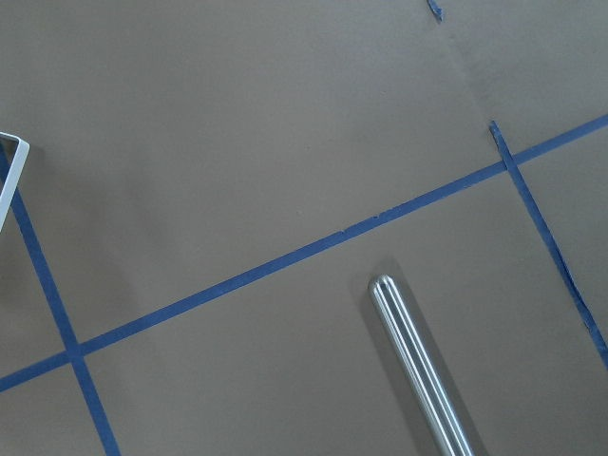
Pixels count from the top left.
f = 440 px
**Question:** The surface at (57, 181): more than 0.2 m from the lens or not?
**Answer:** Yes.

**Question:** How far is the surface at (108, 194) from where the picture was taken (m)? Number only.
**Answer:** 0.363

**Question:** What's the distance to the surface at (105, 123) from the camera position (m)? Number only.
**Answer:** 0.370

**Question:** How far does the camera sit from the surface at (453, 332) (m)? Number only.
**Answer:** 0.373

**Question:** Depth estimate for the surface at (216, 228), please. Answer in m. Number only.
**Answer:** 0.367

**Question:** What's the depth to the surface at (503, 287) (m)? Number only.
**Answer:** 0.383

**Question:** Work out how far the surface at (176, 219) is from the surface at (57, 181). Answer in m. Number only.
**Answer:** 0.101

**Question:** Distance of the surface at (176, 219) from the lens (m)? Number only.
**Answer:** 0.365

